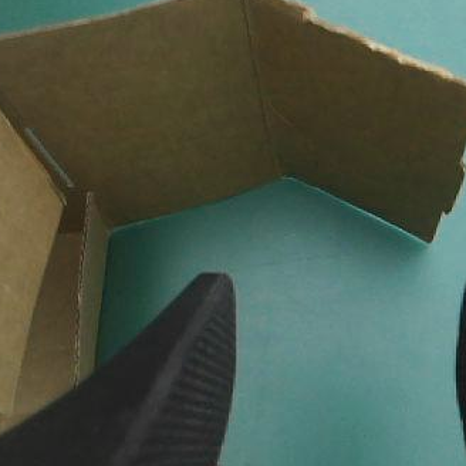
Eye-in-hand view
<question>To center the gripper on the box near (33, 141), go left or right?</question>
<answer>Left.</answer>
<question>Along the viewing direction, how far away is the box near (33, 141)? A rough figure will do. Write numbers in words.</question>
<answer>Thirty-three centimetres.</answer>
